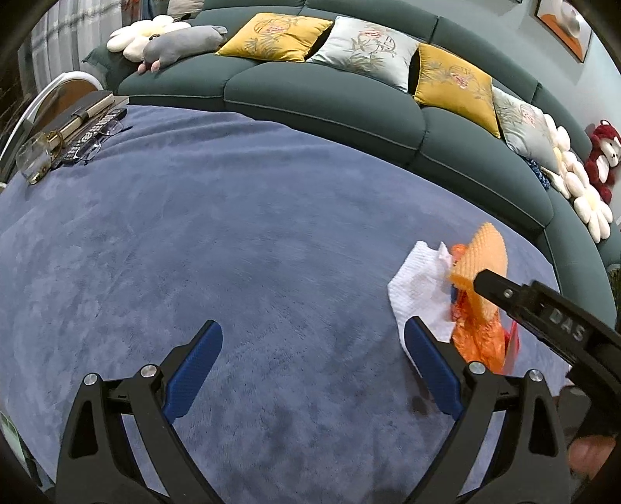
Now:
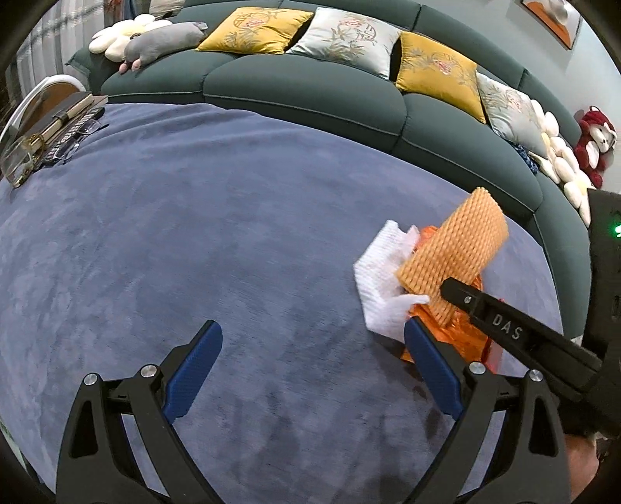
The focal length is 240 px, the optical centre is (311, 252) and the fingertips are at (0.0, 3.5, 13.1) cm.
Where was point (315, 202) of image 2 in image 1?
[347, 220]
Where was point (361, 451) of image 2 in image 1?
[388, 455]
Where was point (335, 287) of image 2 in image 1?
[371, 305]
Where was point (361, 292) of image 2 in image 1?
[395, 310]
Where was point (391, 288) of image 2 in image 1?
[422, 306]
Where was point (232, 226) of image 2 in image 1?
[270, 242]
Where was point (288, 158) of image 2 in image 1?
[319, 175]
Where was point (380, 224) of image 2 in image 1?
[410, 244]
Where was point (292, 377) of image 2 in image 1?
[331, 388]
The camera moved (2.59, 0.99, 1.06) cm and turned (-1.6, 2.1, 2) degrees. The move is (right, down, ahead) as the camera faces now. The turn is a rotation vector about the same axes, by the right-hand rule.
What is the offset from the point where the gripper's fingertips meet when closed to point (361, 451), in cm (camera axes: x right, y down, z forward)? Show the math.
In image 1: (388, 455)
Lens distortion: too large to triangulate
Depth ≈ 12.6 cm
Right of the camera ≈ 3.6 cm
Down from the camera ≈ 14.5 cm
Offset = (right, down, depth) − fingertips = (3.6, 14.5, 12.6) − (0.0, 3.5, 13.1) = (3.6, 11.0, -0.5) cm
Would closing now pinch that exact spot? no
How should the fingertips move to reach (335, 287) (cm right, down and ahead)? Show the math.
In image 1: (371, 305)
Lens distortion: small
With the camera's turn undone = (371, 305) rotated by (1.6, -2.1, -2) degrees = (363, 296)
Shift in x = 363 − 335 = 28 px
Pixels from centre = 363 − 311 = 52 px
Depth = (focal length × move right − pixels from centre × move ahead) / shift = (240 × 2.59 − 52 × 1.06) / 28 = (621.6 − 55.12) / 28 = 566.48 / 28 = 20.2 cm
Right of the camera ≈ 2.1 cm
Down from the camera ≈ 3.1 cm
Offset = (right, down, depth) − fingertips = (2.1, 3.1, 20.2) − (0.0, 3.5, 13.1) = (2.1, -0.4, 7.1) cm
Would closing now pinch that exact spot? no
